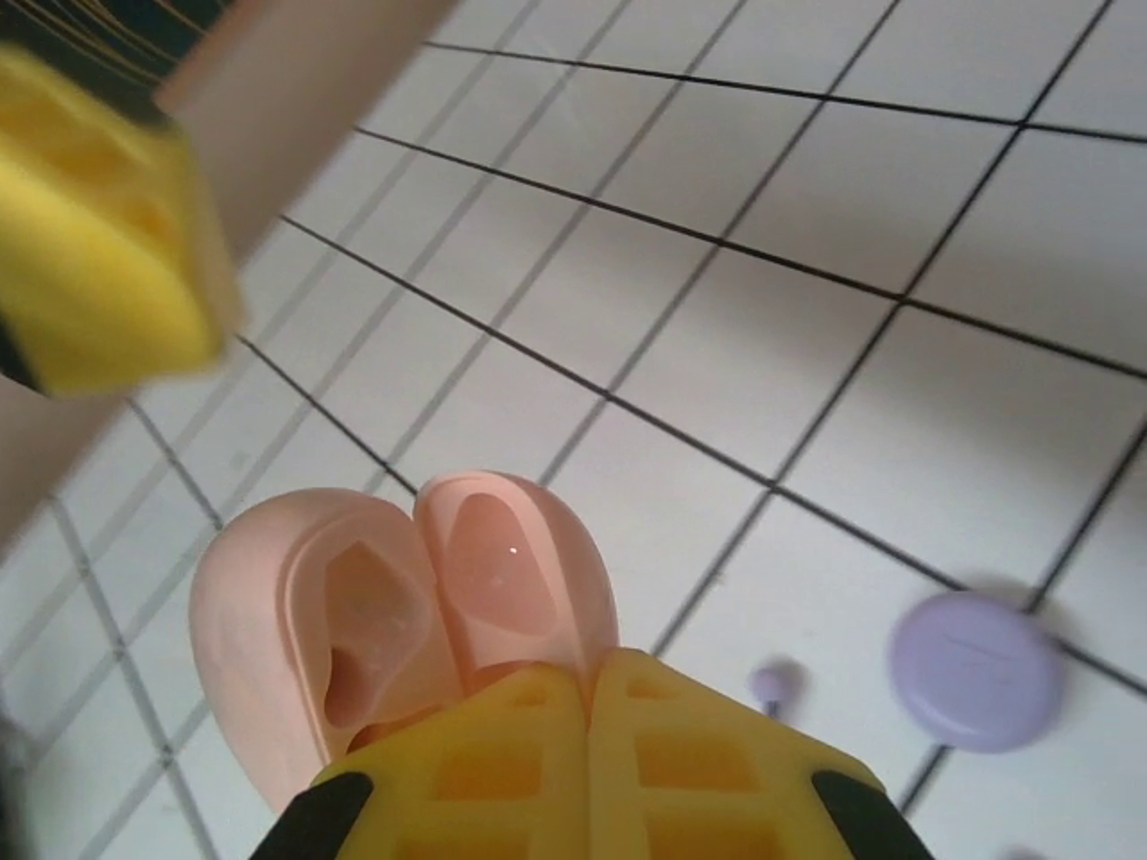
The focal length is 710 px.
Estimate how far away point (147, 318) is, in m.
0.093
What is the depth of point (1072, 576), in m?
0.233
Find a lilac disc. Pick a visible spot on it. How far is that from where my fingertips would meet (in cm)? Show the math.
Where the fingertips would meet: at (588, 698), depth ~ 9.3 cm
Lilac disc: at (977, 672), depth ~ 21.7 cm
Forward = object depth - fingertip depth = 21.7 - 9.3 = 12.4 cm
Right of the fingertips ~ 12.3 cm
Down from the fingertips ~ 3.8 cm
Distance = sqrt(forward**2 + right**2 + down**2) = sqrt(12.4**2 + 12.3**2 + 3.8**2) = 17.9 cm
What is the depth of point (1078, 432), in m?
0.251
